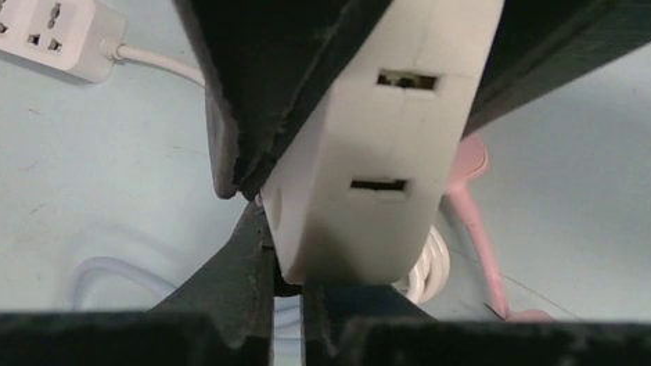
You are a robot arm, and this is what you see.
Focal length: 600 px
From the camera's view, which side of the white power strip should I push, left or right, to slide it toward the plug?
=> left
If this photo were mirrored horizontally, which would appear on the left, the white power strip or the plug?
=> the plug
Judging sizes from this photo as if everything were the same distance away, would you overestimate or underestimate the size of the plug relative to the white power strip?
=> overestimate
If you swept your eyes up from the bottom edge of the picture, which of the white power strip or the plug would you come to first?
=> the plug
